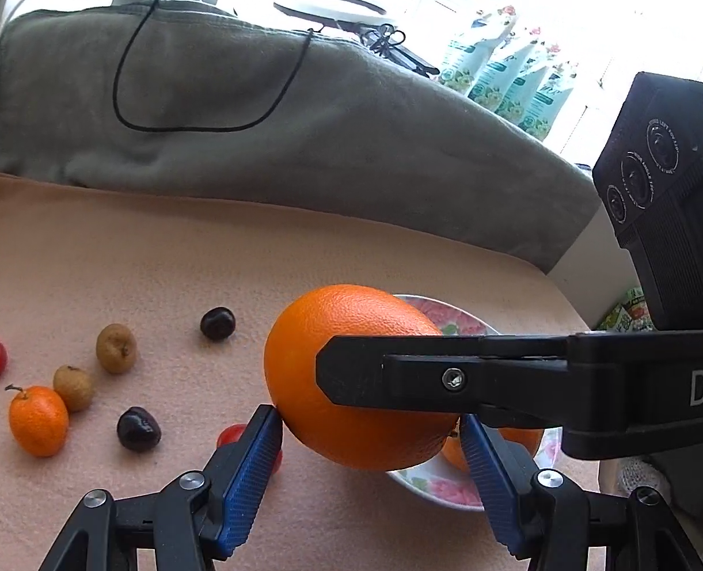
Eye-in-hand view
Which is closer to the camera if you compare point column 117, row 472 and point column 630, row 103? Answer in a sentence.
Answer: In this photo, of point column 117, row 472 and point column 630, row 103, the one closer to the camera is point column 630, row 103.
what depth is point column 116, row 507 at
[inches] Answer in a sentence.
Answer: In this image, the depth of point column 116, row 507 is roughly 2.4 in.
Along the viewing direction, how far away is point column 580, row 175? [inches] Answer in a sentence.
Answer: The camera sees point column 580, row 175 at a depth of 16.9 in.
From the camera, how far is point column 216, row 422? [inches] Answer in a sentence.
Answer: The distance between the lens and point column 216, row 422 is 7.0 in.
